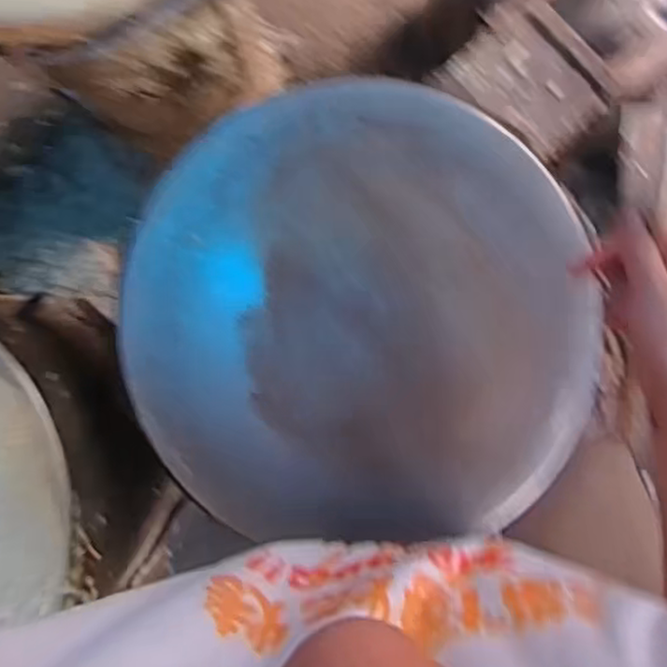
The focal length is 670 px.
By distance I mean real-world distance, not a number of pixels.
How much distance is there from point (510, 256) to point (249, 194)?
213 mm

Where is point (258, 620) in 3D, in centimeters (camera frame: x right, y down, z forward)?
(-3.6, 13.5, 35.4)

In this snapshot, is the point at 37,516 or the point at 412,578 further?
the point at 37,516

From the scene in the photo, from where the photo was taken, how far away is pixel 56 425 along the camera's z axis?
524 mm

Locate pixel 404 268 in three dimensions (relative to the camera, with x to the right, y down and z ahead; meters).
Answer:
(0.057, -0.053, 0.531)

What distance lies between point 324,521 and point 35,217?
1048mm

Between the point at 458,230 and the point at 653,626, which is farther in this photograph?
the point at 458,230

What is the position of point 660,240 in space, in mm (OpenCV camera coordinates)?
(206, -59, 414)

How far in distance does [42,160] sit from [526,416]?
117.9 cm

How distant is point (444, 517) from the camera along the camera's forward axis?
0.540m

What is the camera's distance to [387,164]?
1.702 ft

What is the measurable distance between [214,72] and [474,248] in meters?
0.466

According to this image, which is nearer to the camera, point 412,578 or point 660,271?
point 412,578

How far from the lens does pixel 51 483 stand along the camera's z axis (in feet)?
1.720

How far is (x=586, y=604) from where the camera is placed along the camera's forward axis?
345 mm

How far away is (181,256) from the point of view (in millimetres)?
534

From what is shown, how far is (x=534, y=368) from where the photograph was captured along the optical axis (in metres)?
0.533

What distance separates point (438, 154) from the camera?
513mm

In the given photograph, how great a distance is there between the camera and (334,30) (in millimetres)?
1330

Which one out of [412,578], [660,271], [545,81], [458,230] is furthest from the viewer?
[545,81]

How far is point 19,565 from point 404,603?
11.85 inches

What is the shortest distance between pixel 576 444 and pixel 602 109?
23.98 inches

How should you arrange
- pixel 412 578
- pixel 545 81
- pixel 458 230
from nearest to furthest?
pixel 412 578 → pixel 458 230 → pixel 545 81
